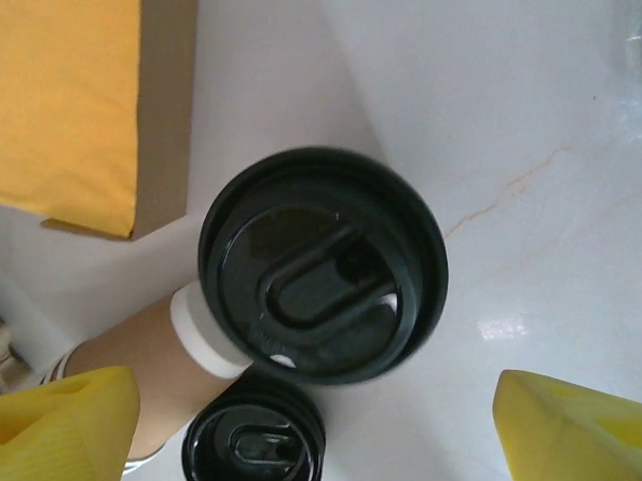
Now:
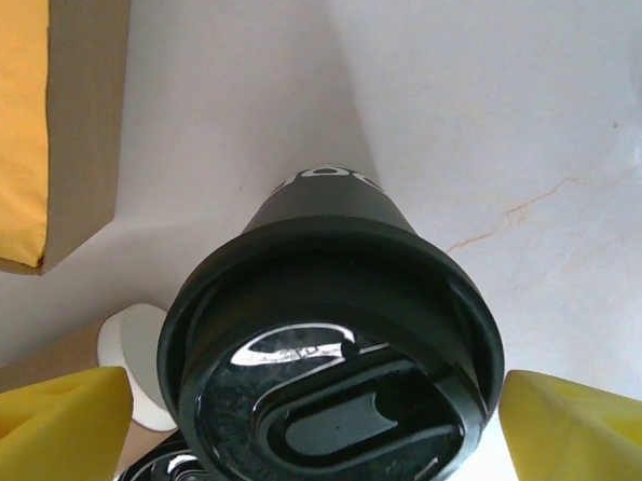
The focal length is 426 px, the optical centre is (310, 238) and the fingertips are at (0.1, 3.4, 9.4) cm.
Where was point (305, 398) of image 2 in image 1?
[292, 265]
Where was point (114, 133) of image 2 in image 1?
[185, 145]
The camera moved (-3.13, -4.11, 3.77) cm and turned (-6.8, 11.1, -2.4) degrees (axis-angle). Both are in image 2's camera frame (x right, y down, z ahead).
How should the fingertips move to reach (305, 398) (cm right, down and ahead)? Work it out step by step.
In image 1: (292, 265)
Lens distortion: small
With the camera's turn undone = (292, 265) rotated by (6.8, -11.1, 2.4) degrees = (207, 212)
Shift in y = 212 - 398 = -186 px
Pixels from centre = 212 - 238 = -26 px
Depth = (focal length * move down - pixels from centre * move ahead) / shift = (426 * (-4.11) - (-26) * 3.77) / (-186) = (-1750.86 - (-98.02)) / (-186) = -1652.84 / (-186) = 8.9 cm
Right of the camera = (x - centre x) * depth / focal length = (305 - 310) * 8.9 / 426 = -0.1 cm
Down from the camera = (y - centre y) * depth / focal length = (398 - 238) * 8.9 / 426 = 3.3 cm
From the fingertips = (right, down, depth) - fingertips = (-0.1, 3.3, 8.9) - (0.1, 3.4, 9.4) = (-0.2, -0.1, -0.5) cm
Between the fingers? yes
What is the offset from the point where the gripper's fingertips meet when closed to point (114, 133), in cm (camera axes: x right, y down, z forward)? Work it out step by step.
In image 1: (185, 145)
Lens distortion: small
With the camera's turn undone = (185, 145) rotated by (6.8, -11.1, 2.4) degrees = (88, 72)
Shift in y = 72 - 133 = -61 px
Pixels from centre = 72 - 238 = -166 px
Depth = (focal length * move down - pixels from centre * move ahead) / shift = (426 * (-4.11) - (-166) * 3.77) / (-61) = (-1750.86 - (-625.82)) / (-61) = -1125.04 / (-61) = 18.4 cm
Right of the camera = (x - centre x) * depth / focal length = (114 - 310) * 18.4 / 426 = -8.5 cm
Down from the camera = (y - centre y) * depth / focal length = (133 - 238) * 18.4 / 426 = -4.5 cm
From the fingertips = (right, down, depth) - fingertips = (-8.5, -4.5, 18.4) - (0.1, 3.4, 9.4) = (-8.6, -7.9, 9.0) cm
Between the fingers? no
